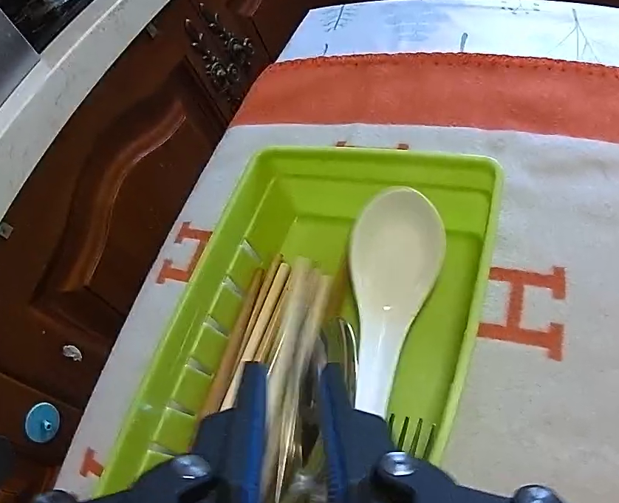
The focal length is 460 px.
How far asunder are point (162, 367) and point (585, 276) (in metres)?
0.190

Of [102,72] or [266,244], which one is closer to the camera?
[266,244]

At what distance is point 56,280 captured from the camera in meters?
0.336

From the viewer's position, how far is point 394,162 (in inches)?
7.69

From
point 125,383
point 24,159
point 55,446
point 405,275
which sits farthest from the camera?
point 55,446

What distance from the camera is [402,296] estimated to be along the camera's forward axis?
0.190m

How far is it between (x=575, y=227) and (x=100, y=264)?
14.50 inches

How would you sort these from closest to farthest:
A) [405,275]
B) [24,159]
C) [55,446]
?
[405,275], [24,159], [55,446]

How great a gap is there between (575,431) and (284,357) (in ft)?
0.421

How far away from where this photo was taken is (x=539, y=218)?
0.666ft

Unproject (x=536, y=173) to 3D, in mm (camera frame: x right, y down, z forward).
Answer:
(120, -42, 217)

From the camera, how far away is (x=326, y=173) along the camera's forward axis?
0.218 metres

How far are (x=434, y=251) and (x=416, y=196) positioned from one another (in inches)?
1.01

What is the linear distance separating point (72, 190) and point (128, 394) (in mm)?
201

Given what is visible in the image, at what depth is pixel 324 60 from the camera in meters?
0.328

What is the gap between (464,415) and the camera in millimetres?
167

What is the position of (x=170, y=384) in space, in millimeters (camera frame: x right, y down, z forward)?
(-58, 56, 179)

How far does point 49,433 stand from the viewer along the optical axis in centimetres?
31.9

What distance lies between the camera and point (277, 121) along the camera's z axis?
0.306m

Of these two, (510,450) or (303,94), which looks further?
(303,94)

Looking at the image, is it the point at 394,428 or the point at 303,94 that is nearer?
the point at 394,428

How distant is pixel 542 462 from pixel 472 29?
0.305 metres

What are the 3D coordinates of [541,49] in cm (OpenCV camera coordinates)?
(16.8, -14.6, 27.3)
